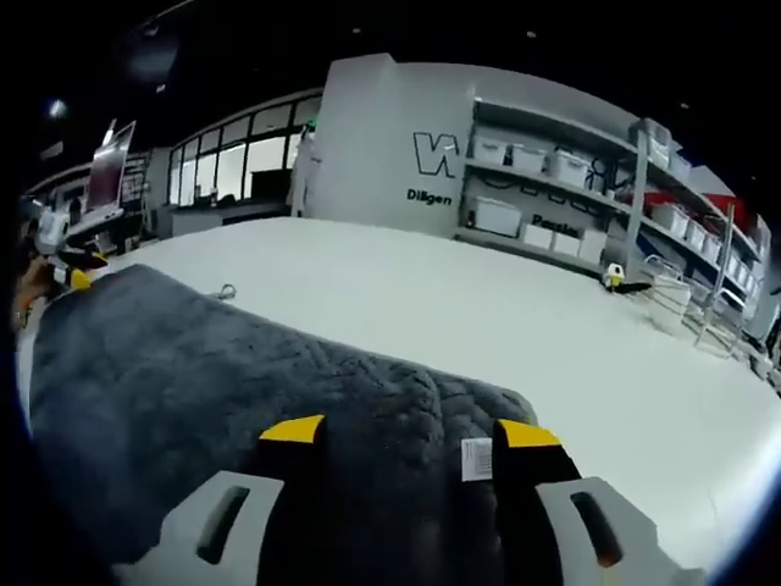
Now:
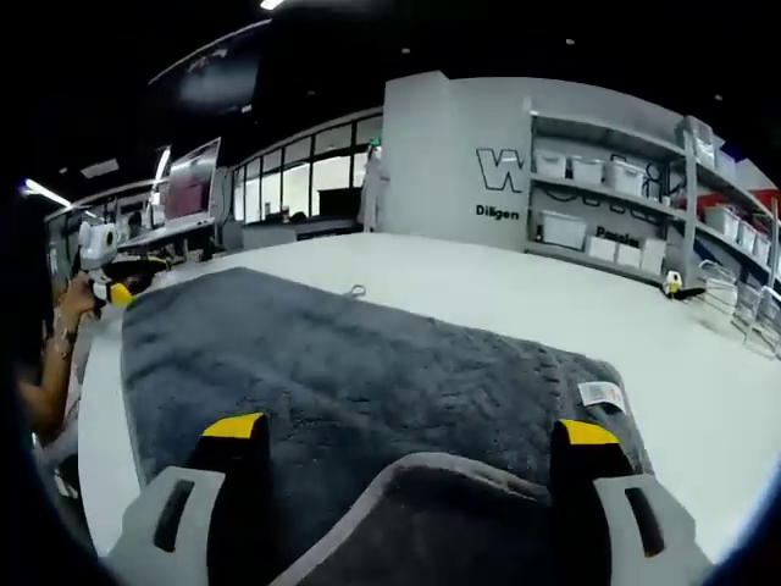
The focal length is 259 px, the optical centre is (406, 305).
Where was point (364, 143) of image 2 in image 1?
[301, 124]
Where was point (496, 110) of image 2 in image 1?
[439, 95]
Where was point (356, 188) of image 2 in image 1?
[288, 170]
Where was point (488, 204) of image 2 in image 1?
[420, 188]
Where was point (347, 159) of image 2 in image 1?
[282, 140]
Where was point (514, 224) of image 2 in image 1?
[446, 209]
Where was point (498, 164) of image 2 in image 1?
[435, 148]
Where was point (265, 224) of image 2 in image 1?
[193, 208]
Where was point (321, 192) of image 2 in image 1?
[254, 173]
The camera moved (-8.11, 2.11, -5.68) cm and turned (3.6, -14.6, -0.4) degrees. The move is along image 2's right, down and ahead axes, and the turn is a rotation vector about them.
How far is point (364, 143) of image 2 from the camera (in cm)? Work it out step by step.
Match in image 1: (301, 124)
Lens distortion: too large to triangulate
Depth ≈ 344.1 cm
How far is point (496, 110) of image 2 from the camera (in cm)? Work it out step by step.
Match in image 1: (439, 95)
Lens distortion: too large to triangulate
Depth ≈ 203.1 cm
